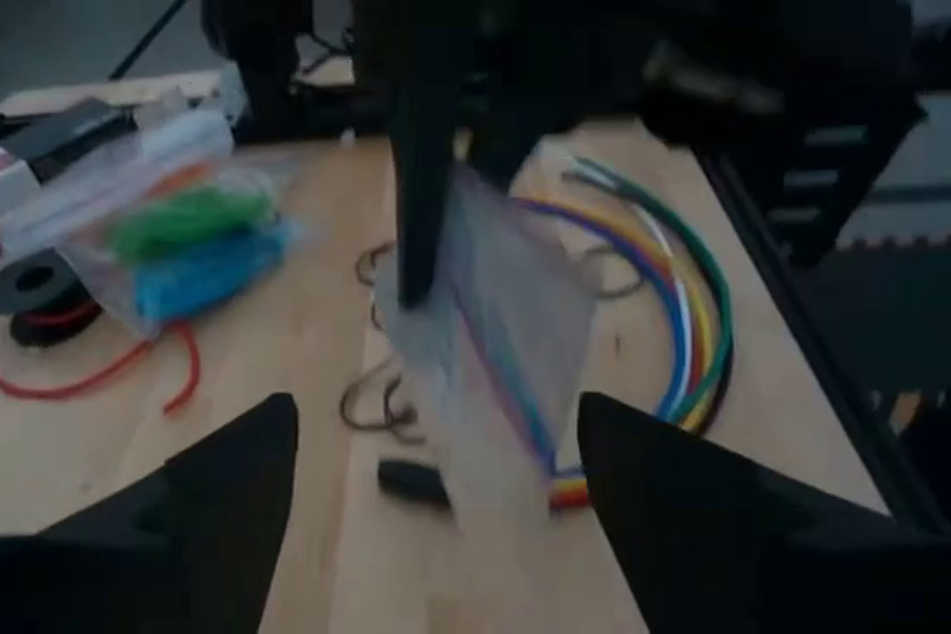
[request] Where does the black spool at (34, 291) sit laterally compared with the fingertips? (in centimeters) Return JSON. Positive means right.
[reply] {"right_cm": -25.0}
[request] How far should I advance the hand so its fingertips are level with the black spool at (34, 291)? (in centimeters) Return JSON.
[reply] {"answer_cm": 26.3}
